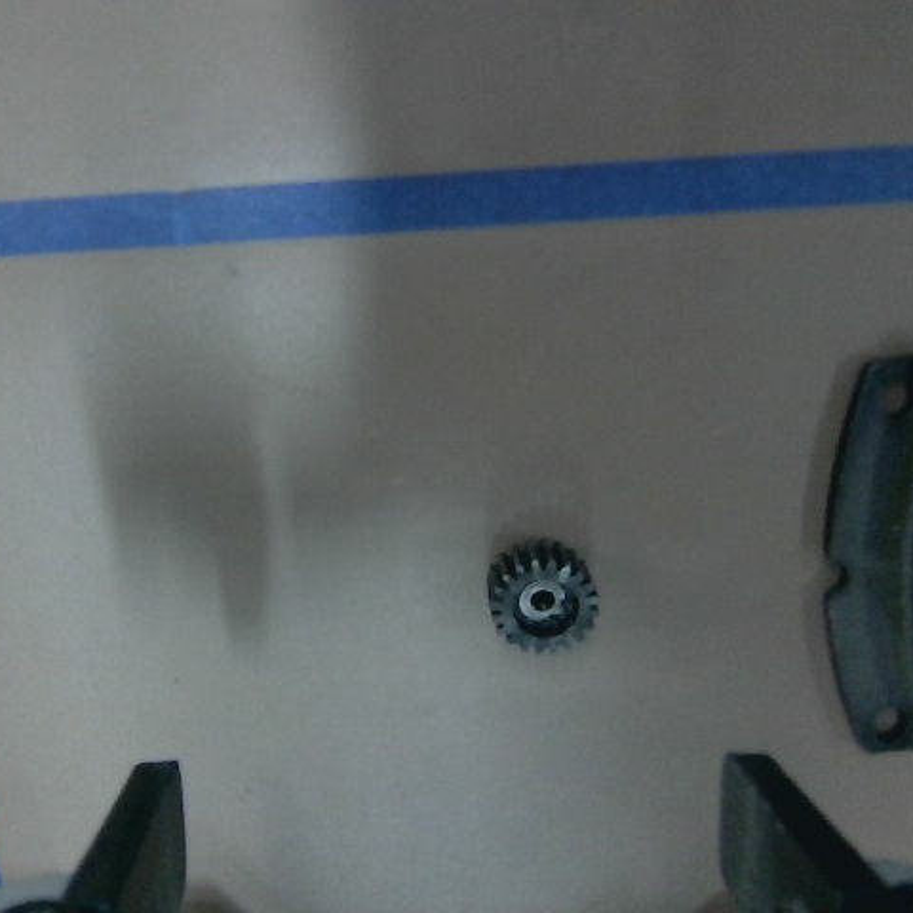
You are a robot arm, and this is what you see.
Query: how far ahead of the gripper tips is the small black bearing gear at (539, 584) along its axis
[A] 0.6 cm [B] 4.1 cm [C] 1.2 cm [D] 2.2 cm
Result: D
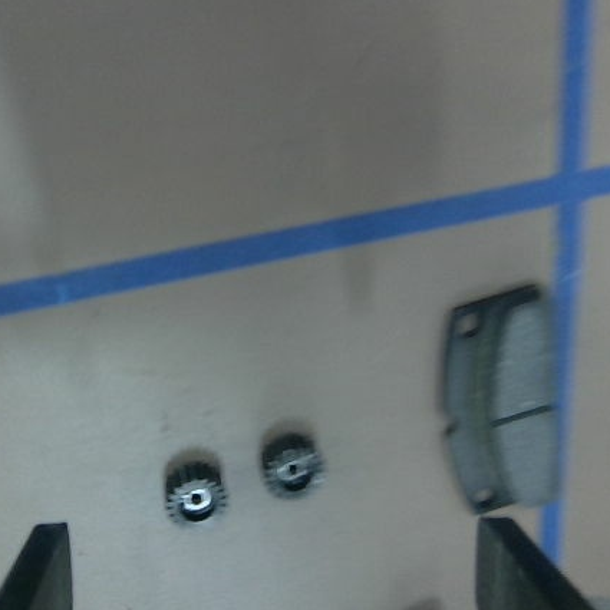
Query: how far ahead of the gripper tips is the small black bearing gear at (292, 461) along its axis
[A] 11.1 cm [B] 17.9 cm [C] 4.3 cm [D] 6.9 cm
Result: A
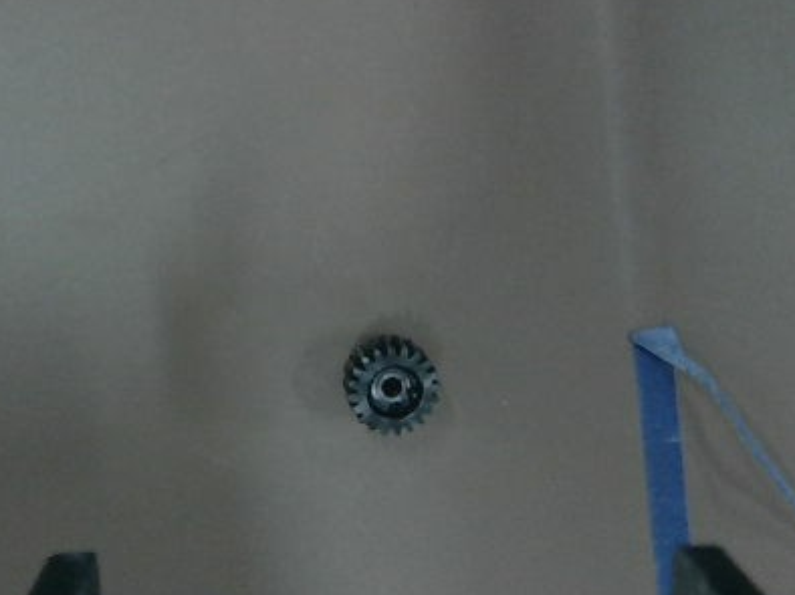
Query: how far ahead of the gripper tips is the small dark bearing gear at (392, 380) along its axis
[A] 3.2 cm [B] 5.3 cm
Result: B
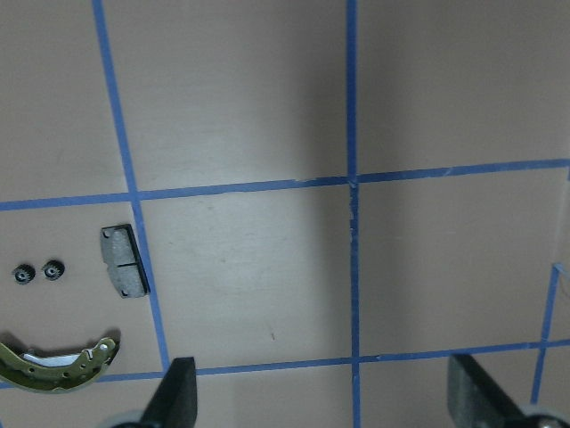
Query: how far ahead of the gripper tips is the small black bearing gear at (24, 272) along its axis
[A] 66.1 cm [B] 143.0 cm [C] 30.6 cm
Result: C
